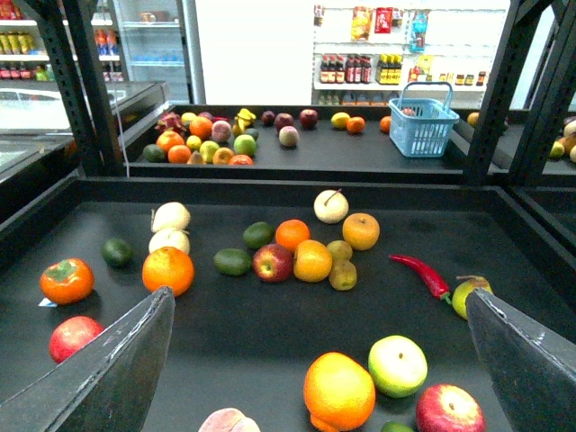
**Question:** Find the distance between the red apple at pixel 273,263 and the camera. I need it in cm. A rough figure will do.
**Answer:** Maybe 71 cm.

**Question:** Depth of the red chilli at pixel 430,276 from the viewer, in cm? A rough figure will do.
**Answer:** About 71 cm.

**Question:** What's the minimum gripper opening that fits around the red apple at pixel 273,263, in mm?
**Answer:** Best guess: 80 mm.

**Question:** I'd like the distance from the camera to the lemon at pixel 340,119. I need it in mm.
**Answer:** 1583 mm from the camera.

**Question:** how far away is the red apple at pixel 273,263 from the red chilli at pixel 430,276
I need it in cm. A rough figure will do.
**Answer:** 32 cm

